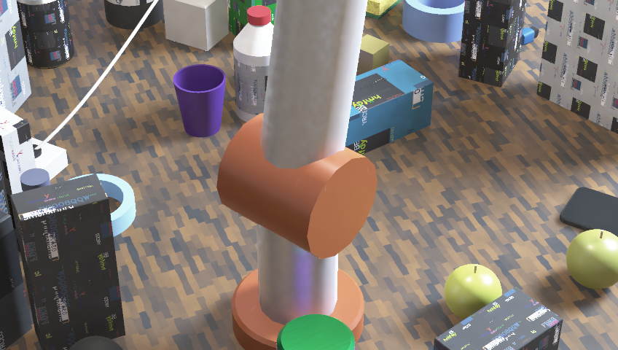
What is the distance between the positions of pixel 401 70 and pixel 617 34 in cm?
27.8

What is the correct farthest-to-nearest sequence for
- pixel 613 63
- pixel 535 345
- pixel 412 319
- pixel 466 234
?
pixel 613 63, pixel 466 234, pixel 412 319, pixel 535 345

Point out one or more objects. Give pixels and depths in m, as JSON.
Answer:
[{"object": "cup", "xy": [200, 98], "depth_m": 1.547}, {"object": "plug", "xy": [529, 35], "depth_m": 1.772}]

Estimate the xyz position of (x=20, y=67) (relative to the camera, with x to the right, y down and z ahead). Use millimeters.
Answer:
(-387, -144, 1630)

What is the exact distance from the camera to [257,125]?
3.910 feet

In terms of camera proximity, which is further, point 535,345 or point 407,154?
point 407,154

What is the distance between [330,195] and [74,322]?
1.044 feet

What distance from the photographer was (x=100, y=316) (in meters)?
1.271

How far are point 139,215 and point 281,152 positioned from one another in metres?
0.373

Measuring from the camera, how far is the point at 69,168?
1.540m

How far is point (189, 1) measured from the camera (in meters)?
1.732

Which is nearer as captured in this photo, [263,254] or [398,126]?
[263,254]

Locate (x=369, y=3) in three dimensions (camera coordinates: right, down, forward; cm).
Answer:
(9.1, -25.9, 183.2)

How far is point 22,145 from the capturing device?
133.4cm

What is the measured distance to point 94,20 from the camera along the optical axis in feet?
6.029

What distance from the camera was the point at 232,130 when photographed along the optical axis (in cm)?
160.8

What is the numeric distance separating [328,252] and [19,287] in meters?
0.334

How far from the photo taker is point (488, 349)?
119.8cm
